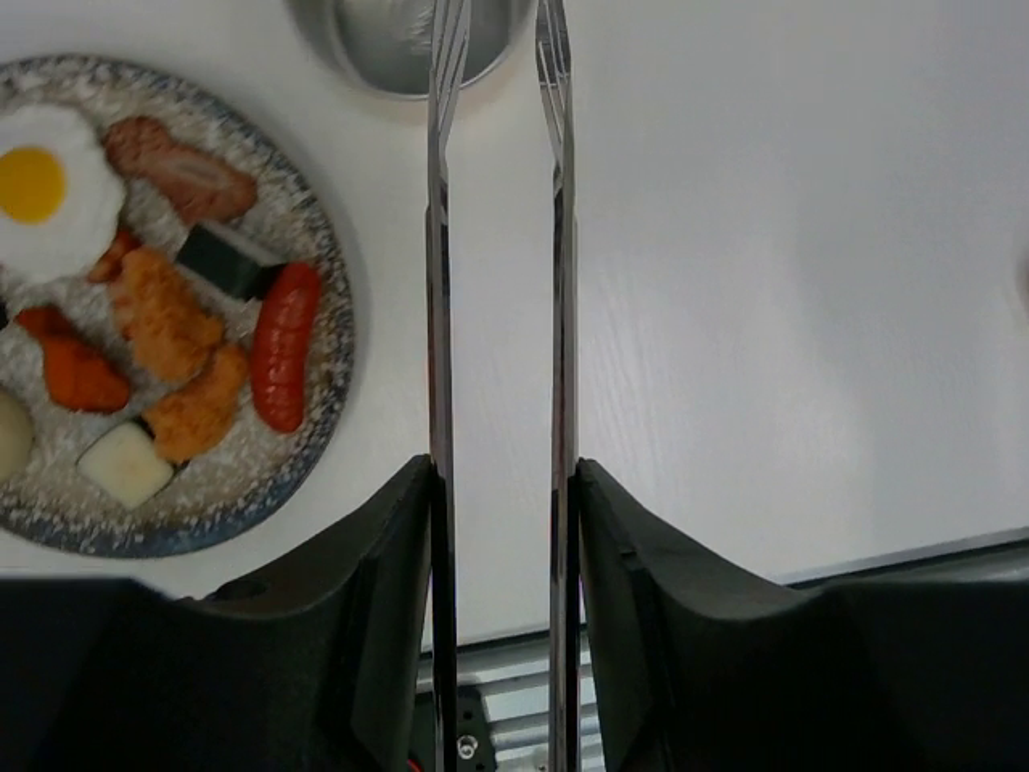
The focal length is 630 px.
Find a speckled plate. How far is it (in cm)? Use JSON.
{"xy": [237, 483], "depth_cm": 36.8}
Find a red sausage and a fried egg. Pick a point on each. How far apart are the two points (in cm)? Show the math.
Red sausage: pixel (277, 357), depth ≈ 33.0 cm
Fried egg: pixel (61, 197), depth ≈ 31.6 cm
Gap in the image plane ≈ 13.3 cm
Depth gap = 33.0 - 31.6 = 1.4 cm
Distance = √(gap in the image plane² + depth gap²) = √(13.3² + 1.4²) = 13.4 cm
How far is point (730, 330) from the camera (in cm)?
37.1
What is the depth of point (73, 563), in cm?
38.2
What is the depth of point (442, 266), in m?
0.357
